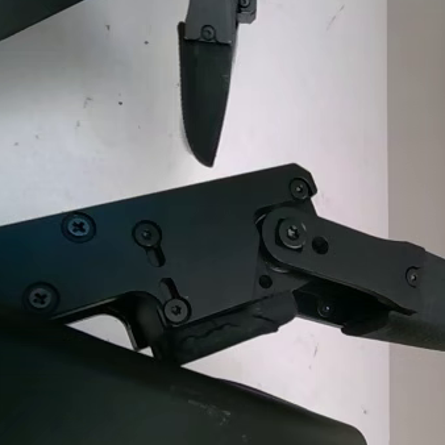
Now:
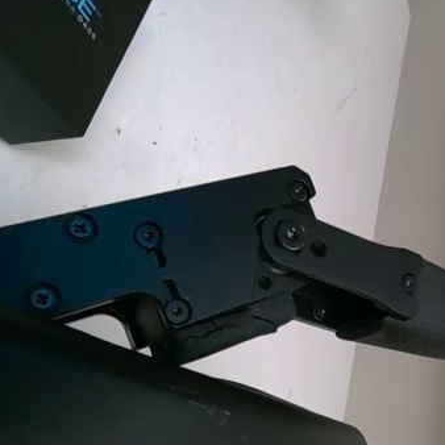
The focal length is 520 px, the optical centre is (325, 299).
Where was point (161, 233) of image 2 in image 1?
on the gripper
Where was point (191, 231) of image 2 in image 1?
on the gripper
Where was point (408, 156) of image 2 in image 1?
[411, 86]
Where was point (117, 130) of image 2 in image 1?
[103, 40]
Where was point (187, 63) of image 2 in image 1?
out of view
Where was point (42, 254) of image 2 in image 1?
on the gripper
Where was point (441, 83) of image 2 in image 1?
[432, 5]
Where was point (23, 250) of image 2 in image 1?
on the gripper
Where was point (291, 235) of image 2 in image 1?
on the gripper
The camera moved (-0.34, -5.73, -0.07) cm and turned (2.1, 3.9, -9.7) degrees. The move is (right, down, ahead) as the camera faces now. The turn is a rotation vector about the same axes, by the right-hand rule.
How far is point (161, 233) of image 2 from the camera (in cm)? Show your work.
Match in image 1: it moves with the camera, so can't triangulate
Depth ≈ 7.9 cm
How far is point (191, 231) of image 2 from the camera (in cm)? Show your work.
Match in image 1: it moves with the camera, so can't triangulate
Depth ≈ 8.2 cm
